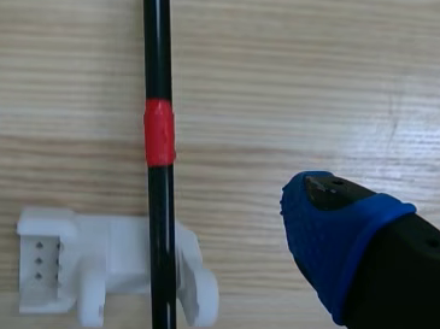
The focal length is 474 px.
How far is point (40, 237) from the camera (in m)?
0.227
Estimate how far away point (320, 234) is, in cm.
10.1
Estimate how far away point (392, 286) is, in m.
0.083
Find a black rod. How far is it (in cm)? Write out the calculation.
Location: (156, 28)
Endpoints: (145, 130), (174, 130)
Span in pixels = 174 - 145 = 29 px
True span ~ 1.3 cm
Distance from the camera = focal length * true span / span in pixels = 474 * 1.3 / 29 = 21.2 cm
